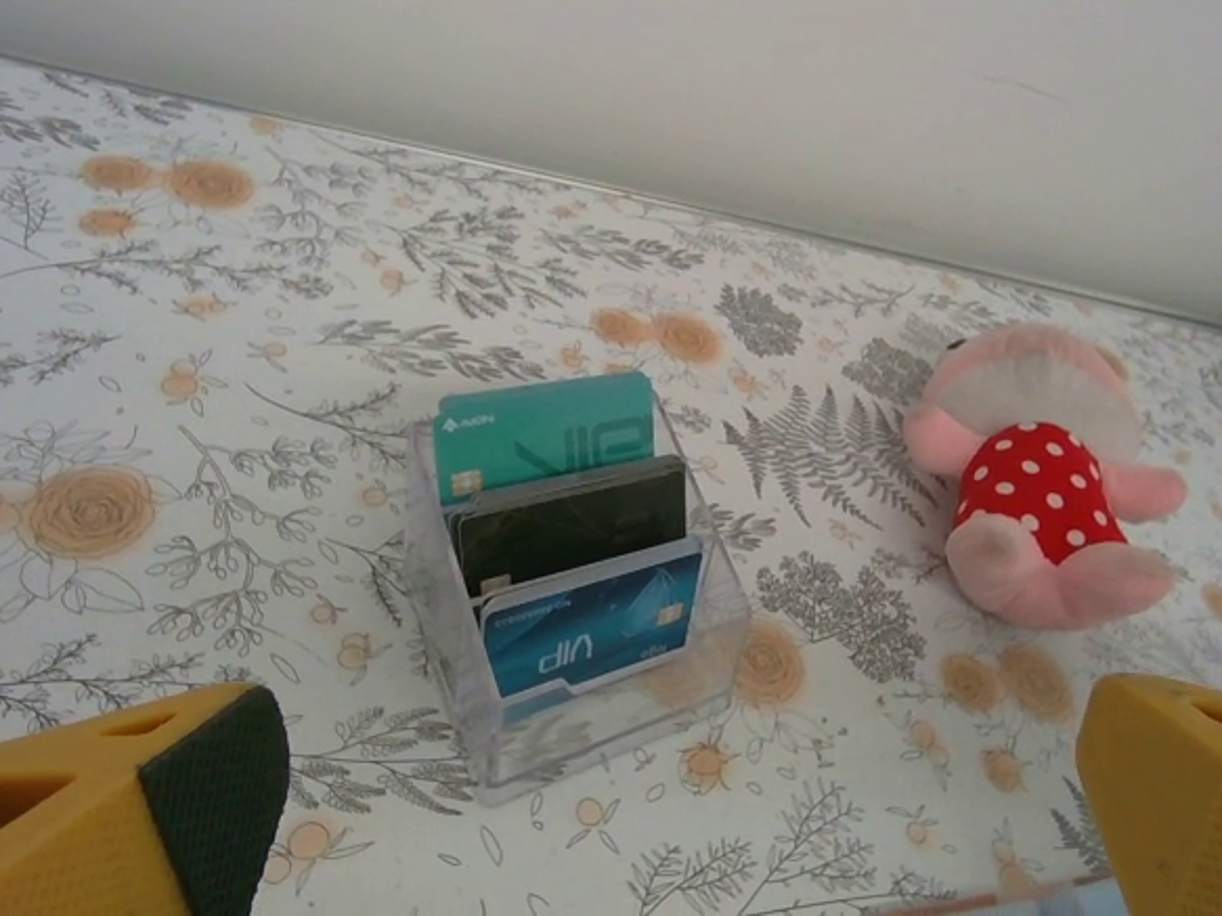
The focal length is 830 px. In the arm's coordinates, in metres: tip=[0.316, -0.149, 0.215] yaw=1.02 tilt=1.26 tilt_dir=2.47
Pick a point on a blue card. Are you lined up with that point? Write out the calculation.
Blue card: at (592, 634)
Where the gripper would land if lowered vertically: below the image
Offset right in the image ≈ 0.029 m
Offset up in the image ≈ 0.111 m
Image right, in the arm's axes = (cos(yaw), sin(yaw)) = (cos(1.02), sin(1.02)) = (0.523, 0.852)
Image up, in the arm's axes = (-sin(yaw), cos(yaw)) = (-0.852, 0.523)
Move = offset right × image right + offset up × image up = 0.029 × (0.523, 0.852) + 0.111 × (-0.852, 0.523) = (-0.079, 0.083) m
Goal = tip + move = (0.316, -0.149) + (-0.079, 0.083) = (0.237, -0.066) m
Length of the move = √((-0.079)² + 0.083²) = 0.115 m
Lined up (within 0.02 m)? 0.115 ≥ 0.02, so no
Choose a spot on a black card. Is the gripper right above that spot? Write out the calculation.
Black card: at (571, 518)
Where the gripper would land if lowered vertically: below the image
Offset right in the image ≈ 0.014 m
Offset up in the image ≈ 0.141 m
Image right, in the arm's axes = (cos(yaw), sin(yaw)) = (cos(1.02), sin(1.02)) = (0.523, 0.852)
Image up, in the arm's axes = (-sin(yaw), cos(yaw)) = (-0.852, 0.523)
Move = offset right × image right + offset up × image up = 0.014 × (0.523, 0.852) + 0.141 × (-0.852, 0.523) = (-0.113, 0.086) m
Goal = tip + move = (0.316, -0.149) + (-0.113, 0.086) = (0.203, -0.063) m
Length of the move = √((-0.113)² + 0.086²) = 0.142 m
Lined up (within 0.02 m)? 0.142 ≥ 0.02, so no
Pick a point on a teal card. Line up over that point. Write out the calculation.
Teal card: at (550, 439)
Where the gripper would land if lowered vertically: below the image
Offset right in the image ≈ 0.002 m
Offset up in the image ≈ 0.171 m
Image right, in the arm's axes = (cos(yaw), sin(yaw)) = (cos(1.02), sin(1.02)) = (0.523, 0.852)
Image up, in the arm's axes = (-sin(yaw), cos(yaw)) = (-0.852, 0.523)
Move = offset right × image right + offset up × image up = 0.002 × (0.523, 0.852) + 0.171 × (-0.852, 0.523) = (-0.145, 0.091) m
Goal = tip + move = (0.316, -0.149) + (-0.145, 0.091) = (0.171, -0.058) m
Length of the move = √((-0.145)² + 0.091²) = 0.171 m
Already lined up (within 0.02 m)? 0.171 ≥ 0.02, so no
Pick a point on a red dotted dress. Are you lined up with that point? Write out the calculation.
Red dotted dress: at (1042, 497)
Where the gripper would land if lowered vertically: below the image
Offset right in the image ≈ 0.237 m
Offset up in the image ≈ 0.207 m
Image right, in the arm's axes = (cos(yaw), sin(yaw)) = (cos(1.02), sin(1.02)) = (0.523, 0.852)
Image up, in the arm's axes = (-sin(yaw), cos(yaw)) = (-0.852, 0.523)
Move = offset right × image right + offset up × image up = 0.237 × (0.523, 0.852) + 0.207 × (-0.852, 0.523) = (-0.052, 0.310) m
Goal = tip + move = (0.316, -0.149) + (-0.052, 0.310) = (0.264, 0.161) m
Length of the move = √((-0.052)² + 0.310²) = 0.314 m
Lined up (within 0.02 m)? 0.314 ≥ 0.02, so no
